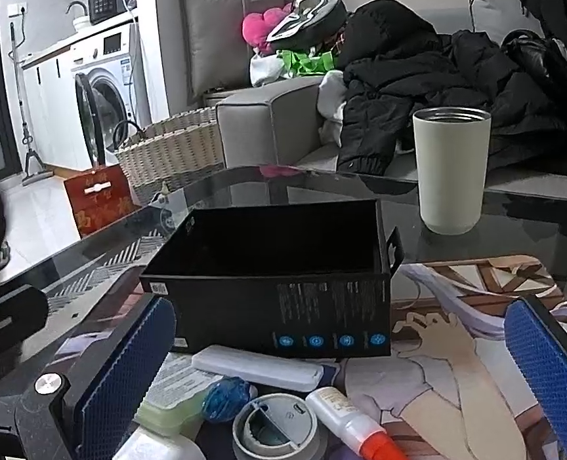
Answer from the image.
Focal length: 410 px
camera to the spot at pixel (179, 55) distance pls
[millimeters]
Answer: 1469 mm
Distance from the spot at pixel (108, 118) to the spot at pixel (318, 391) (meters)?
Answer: 1.69 m
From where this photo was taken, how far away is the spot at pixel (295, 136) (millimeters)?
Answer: 1014 mm
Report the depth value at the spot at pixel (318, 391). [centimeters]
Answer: 23 cm
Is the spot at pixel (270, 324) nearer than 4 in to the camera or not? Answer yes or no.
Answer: no
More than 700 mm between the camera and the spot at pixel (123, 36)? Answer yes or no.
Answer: yes
